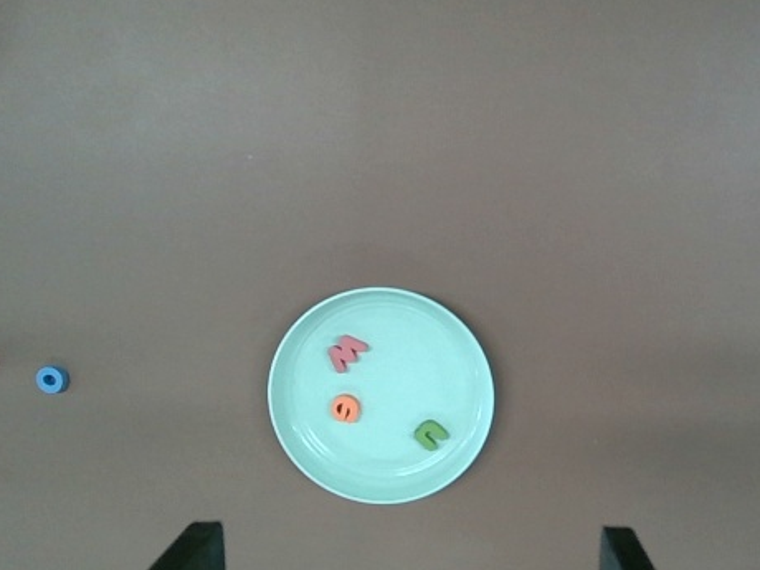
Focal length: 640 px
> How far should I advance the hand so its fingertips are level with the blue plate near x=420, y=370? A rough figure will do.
~41 cm
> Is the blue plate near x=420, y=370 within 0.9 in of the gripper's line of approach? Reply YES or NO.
NO
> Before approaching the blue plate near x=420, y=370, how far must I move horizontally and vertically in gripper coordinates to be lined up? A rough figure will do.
2 cm to the left, then 4 cm down
